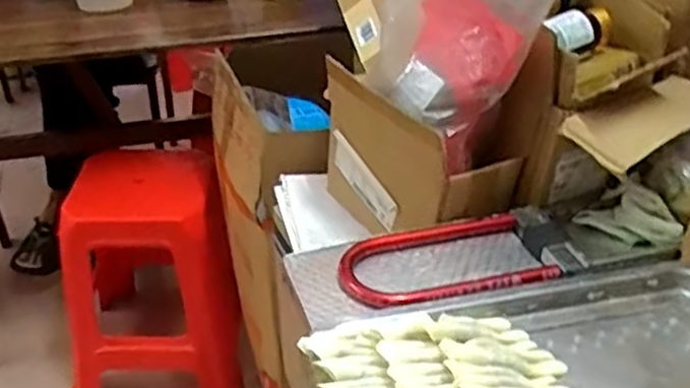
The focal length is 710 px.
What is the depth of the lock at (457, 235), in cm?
71.8
